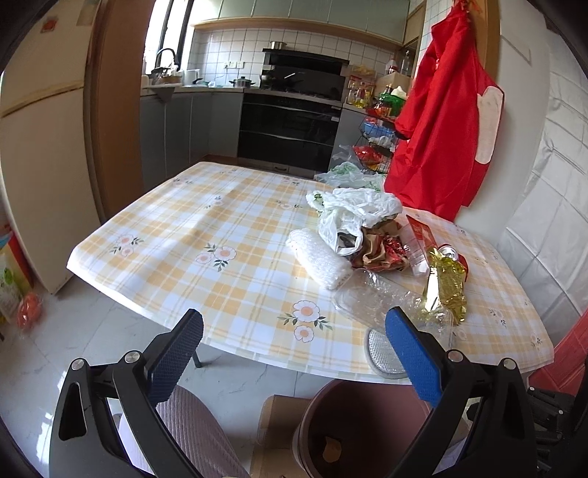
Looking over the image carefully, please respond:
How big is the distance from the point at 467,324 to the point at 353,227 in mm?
309

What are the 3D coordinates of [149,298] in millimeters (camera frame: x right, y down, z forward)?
(-209, 79, 275)

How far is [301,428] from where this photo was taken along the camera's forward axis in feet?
0.844

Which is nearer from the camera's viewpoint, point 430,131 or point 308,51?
point 430,131

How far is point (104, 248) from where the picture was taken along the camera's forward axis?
0.325 metres

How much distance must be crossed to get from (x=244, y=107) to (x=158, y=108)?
0.904 metres

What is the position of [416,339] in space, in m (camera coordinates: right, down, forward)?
(0.051, 0.039, 0.077)

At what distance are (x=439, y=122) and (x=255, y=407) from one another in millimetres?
1065

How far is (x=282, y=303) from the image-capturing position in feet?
1.052

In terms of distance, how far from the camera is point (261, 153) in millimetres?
2073

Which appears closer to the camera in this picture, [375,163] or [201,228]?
[201,228]

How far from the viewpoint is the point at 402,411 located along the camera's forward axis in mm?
335

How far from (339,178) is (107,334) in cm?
143.3

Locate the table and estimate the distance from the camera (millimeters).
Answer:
(221, 235), 421 millimeters

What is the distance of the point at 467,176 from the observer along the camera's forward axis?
0.563 metres

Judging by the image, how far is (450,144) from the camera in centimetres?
54.2

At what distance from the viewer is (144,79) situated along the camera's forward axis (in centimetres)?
97.4

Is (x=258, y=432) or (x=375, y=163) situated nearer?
(x=258, y=432)
